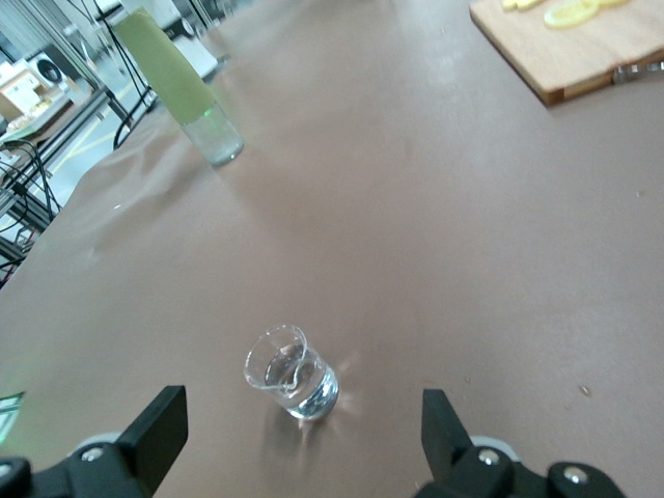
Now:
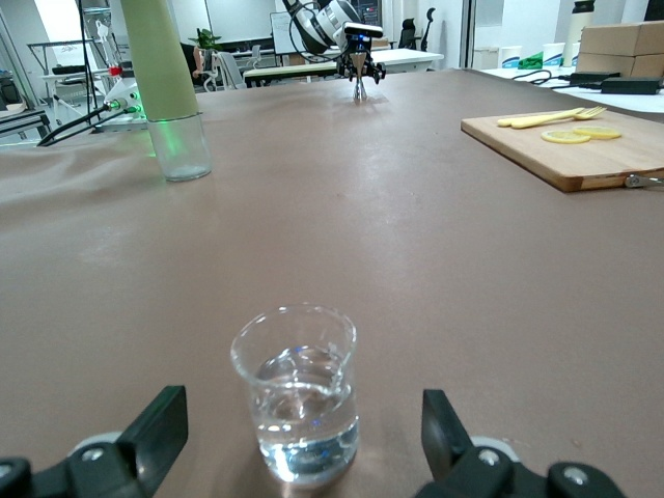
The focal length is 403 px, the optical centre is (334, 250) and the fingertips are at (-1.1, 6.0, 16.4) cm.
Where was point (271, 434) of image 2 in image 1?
[284, 398]
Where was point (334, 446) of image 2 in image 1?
[319, 396]
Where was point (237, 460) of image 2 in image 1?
[274, 410]
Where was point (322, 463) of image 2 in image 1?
[313, 408]
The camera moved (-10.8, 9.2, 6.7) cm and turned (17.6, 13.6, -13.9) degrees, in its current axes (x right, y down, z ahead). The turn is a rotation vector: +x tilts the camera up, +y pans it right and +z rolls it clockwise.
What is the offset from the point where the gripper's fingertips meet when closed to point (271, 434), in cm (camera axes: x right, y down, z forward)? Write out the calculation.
In image 1: (284, 398)
Lens distortion: small
With the camera's turn undone = (284, 398) rotated by (-17.6, -13.6, 13.9) degrees = (99, 546)
Parallax in x = 99 - 271 = -172 px
Pixels from centre = 99 - 334 = -235 px
Depth = (focal length * move right - pixels from centre * move ahead) / parallax = (403 * (-10.8) - (-235) * 6.7) / (-172) = (-4352.4 - (-1574.5)) / (-172) = -2777.9 / (-172) = 16.2 cm
Right of the camera = (x - centre x) * depth / focal length = (271 - 334) * 16.2 / 403 = -2.5 cm
Down from the camera = (y - centre y) * depth / focal length = (434 - 250) * 16.2 / 403 = 7.4 cm
Offset = (right, down, depth) - fingertips = (-2.5, 7.4, 16.2) - (-1.1, 6.0, 16.4) = (-1.4, 1.4, -0.2) cm
Between the fingers? maybe
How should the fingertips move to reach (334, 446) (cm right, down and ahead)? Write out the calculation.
In image 1: (319, 396)
Lens distortion: small
With the camera's turn undone = (319, 396) rotated by (-17.6, -13.6, 13.9) degrees = (146, 548)
Parallax in x = 146 - 334 = -188 px
Pixels from centre = 146 - 334 = -188 px
Depth = (focal length * move right - pixels from centre * move ahead) / parallax = (403 * (-10.8) - (-188) * 6.7) / (-188) = (-4352.4 - (-1259.6)) / (-188) = -3092.8 / (-188) = 16.5 cm
Right of the camera = (x - centre x) * depth / focal length = (334 - 334) * 16.5 / 403 = 0.0 cm
Down from the camera = (y - centre y) * depth / focal length = (446 - 250) * 16.5 / 403 = 8.0 cm
Offset = (right, down, depth) - fingertips = (0.0, 8.0, 16.5) - (-1.1, 6.0, 16.4) = (1.1, 2.0, 0.1) cm
Between the fingers? no
